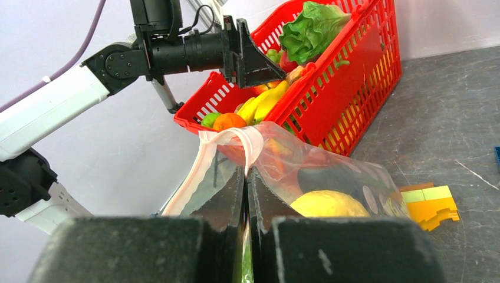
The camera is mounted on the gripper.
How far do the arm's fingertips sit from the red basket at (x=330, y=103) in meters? Approximately 0.328 m
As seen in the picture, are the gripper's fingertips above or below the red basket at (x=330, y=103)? Below
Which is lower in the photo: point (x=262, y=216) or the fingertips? Point (x=262, y=216)
